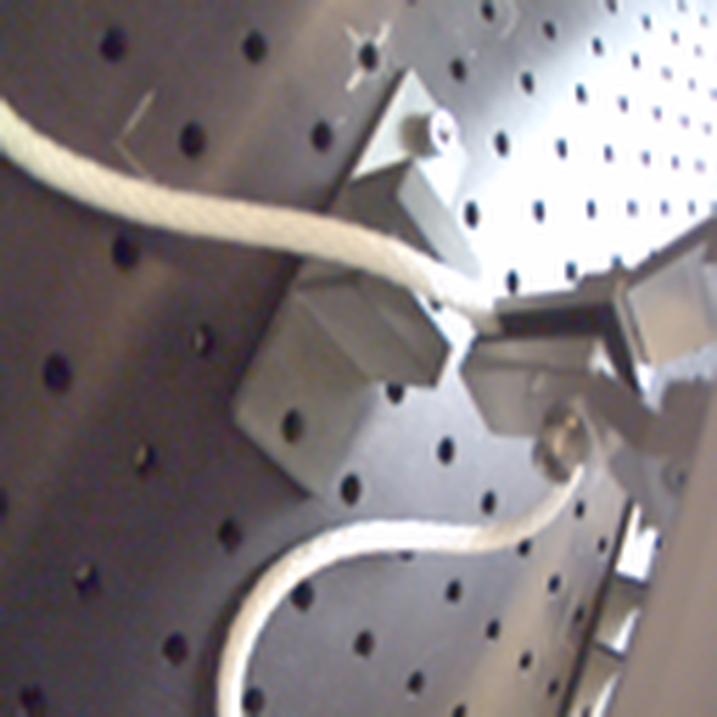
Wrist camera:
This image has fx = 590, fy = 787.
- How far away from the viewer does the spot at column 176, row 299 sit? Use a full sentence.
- The depth of the spot at column 176, row 299 is 12.7 centimetres.
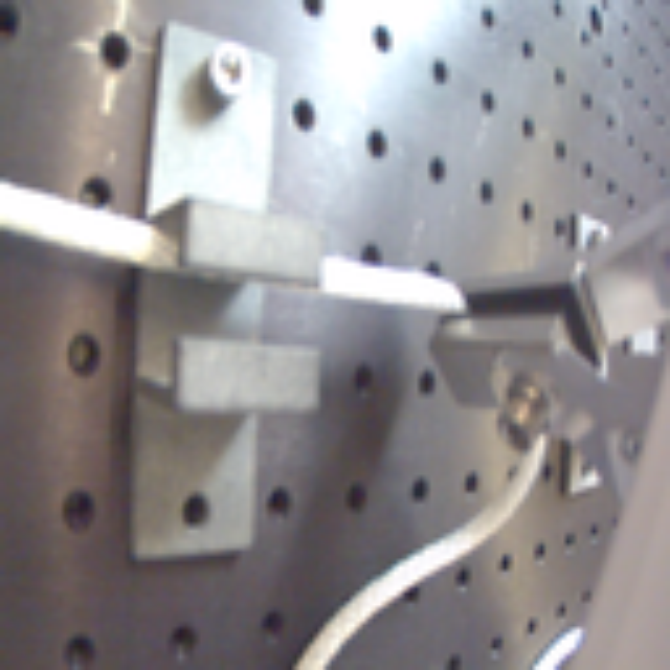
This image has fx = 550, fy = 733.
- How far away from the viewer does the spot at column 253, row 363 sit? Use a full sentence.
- The depth of the spot at column 253, row 363 is 9.8 centimetres.
